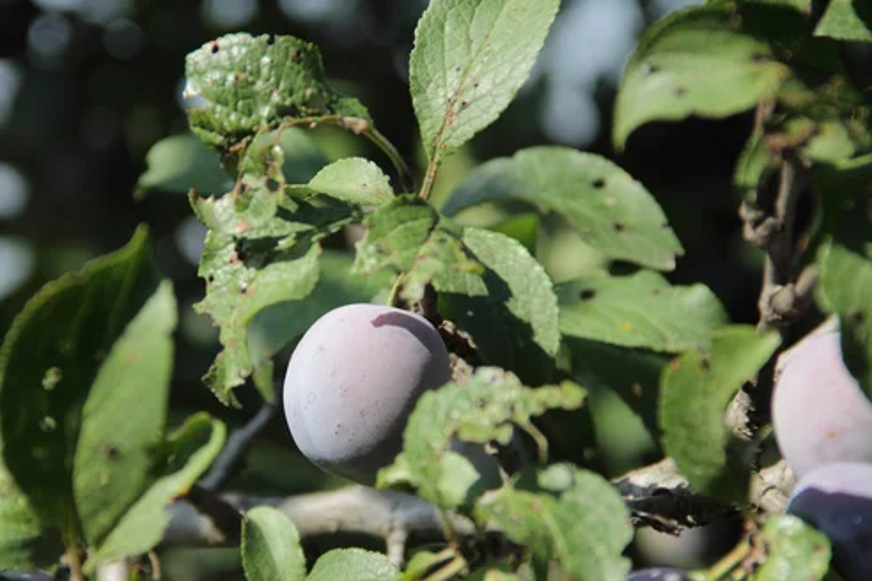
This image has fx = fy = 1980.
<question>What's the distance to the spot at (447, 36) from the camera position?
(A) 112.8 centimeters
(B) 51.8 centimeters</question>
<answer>B</answer>
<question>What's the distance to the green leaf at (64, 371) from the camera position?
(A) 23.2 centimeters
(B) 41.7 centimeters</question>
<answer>B</answer>
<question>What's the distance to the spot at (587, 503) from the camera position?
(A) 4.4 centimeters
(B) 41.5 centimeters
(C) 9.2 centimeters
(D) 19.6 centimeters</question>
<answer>B</answer>
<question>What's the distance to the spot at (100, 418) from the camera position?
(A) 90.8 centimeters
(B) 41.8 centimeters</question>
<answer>B</answer>
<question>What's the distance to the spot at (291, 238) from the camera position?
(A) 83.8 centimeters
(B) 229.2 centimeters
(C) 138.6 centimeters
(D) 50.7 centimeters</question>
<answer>D</answer>
